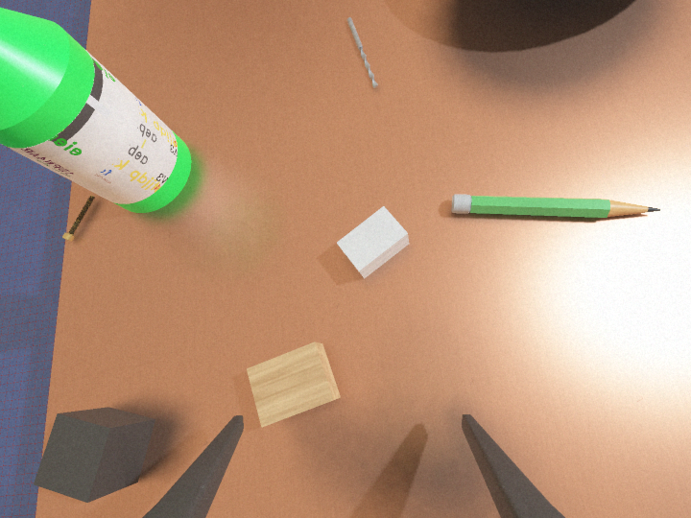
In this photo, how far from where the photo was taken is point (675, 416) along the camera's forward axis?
16.4 cm

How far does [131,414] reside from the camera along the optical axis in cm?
21.0

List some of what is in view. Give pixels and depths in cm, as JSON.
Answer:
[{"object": "bottle", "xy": [83, 118], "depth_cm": 17.7}, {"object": "bolt", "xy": [85, 207], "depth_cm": 25.6}, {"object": "block", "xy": [292, 383], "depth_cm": 18.4}, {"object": "pencil", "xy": [545, 206], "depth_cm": 19.0}]

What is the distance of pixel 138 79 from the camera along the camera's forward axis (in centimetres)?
28.5

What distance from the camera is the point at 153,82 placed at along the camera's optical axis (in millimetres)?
281

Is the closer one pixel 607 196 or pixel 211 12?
pixel 607 196

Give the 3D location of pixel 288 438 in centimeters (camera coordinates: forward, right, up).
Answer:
(19.3, -2.9, -9.2)

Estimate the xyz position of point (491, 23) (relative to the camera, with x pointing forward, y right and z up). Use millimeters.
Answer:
(236, 92, 148)

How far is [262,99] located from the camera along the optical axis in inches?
10.09

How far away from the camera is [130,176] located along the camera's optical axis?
0.703 ft

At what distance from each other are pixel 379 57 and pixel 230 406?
232 mm

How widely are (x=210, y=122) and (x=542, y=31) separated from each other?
8.62 inches

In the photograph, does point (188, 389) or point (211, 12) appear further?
point (211, 12)

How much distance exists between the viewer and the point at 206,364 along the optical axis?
21.3 centimetres

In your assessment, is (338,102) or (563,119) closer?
(563,119)

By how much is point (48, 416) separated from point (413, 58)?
31.2 centimetres

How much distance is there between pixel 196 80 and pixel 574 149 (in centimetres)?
25.2

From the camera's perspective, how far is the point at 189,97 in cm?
27.0
